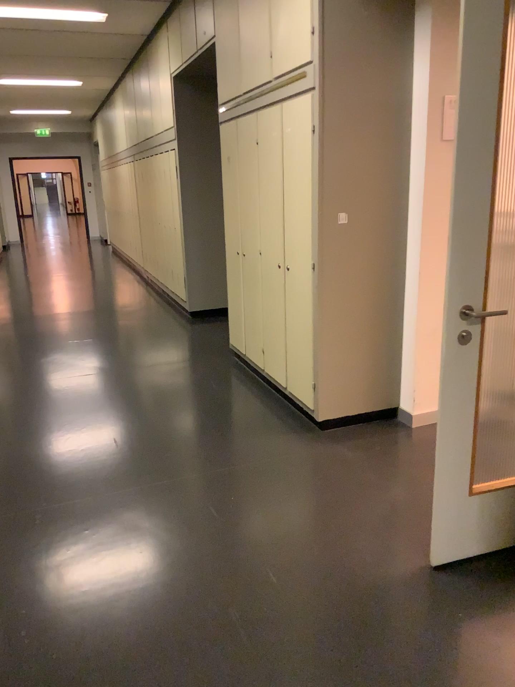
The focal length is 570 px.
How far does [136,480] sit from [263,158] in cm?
206

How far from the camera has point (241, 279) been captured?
167 inches

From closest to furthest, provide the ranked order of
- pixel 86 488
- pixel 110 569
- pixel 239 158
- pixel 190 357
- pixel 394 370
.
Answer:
pixel 110 569, pixel 86 488, pixel 394 370, pixel 239 158, pixel 190 357

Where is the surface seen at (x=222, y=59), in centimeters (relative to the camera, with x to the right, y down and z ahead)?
(-25, -202, 415)

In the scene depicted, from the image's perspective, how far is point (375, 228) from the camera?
10.2 ft

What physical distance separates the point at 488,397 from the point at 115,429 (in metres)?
2.20

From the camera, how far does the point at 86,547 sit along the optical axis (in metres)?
2.29

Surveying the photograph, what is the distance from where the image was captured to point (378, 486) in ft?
8.83

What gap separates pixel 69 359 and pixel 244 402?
5.83 ft

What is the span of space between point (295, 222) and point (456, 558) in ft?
6.21

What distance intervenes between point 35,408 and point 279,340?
1671 mm

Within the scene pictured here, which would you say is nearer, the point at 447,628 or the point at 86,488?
the point at 447,628

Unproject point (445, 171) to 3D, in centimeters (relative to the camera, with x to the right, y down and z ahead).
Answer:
(99, -86, 297)

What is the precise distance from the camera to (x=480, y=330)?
6.17 feet

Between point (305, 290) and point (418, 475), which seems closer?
point (418, 475)

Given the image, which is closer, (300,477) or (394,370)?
(300,477)

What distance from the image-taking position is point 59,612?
1.95 metres

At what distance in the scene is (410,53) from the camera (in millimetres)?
2916

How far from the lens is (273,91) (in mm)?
3260

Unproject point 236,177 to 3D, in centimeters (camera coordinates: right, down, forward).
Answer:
(-15, -115, 412)

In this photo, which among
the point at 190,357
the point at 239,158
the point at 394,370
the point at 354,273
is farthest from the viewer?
the point at 190,357

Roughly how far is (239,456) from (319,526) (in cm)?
75

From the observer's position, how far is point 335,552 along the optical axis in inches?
87.4
